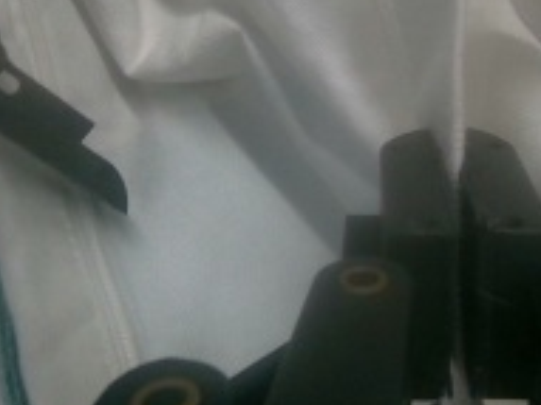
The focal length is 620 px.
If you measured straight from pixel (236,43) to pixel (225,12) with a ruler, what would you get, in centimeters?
0.8 cm.
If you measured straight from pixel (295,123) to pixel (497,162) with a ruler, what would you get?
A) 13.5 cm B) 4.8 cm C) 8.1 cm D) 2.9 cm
C) 8.1 cm
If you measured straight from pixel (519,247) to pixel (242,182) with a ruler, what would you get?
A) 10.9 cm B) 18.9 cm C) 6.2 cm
A) 10.9 cm
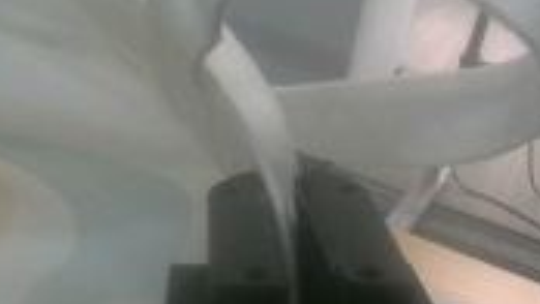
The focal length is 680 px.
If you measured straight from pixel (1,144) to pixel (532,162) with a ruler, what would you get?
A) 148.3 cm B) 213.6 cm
B) 213.6 cm
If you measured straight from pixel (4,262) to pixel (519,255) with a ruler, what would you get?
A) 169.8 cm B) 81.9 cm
A) 169.8 cm
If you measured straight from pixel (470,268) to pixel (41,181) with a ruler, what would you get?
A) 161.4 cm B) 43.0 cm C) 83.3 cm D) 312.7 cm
B) 43.0 cm
